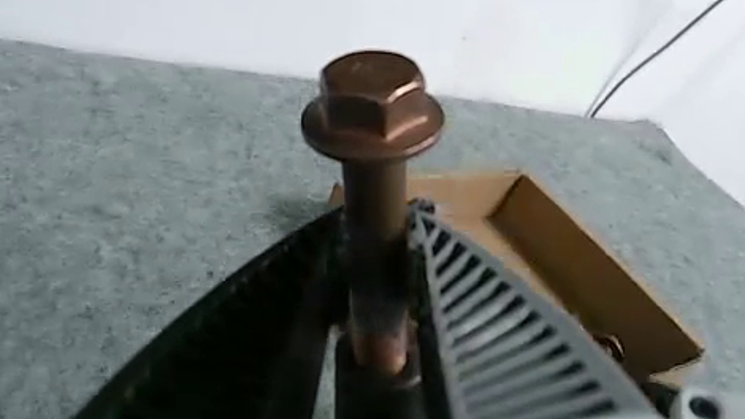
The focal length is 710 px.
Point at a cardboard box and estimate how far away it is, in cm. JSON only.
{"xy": [501, 208], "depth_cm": 47.3}
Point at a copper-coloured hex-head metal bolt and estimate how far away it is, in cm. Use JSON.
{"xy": [374, 116], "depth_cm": 10.4}
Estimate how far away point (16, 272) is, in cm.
29.4
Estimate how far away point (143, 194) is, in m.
0.365
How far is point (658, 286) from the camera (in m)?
0.488
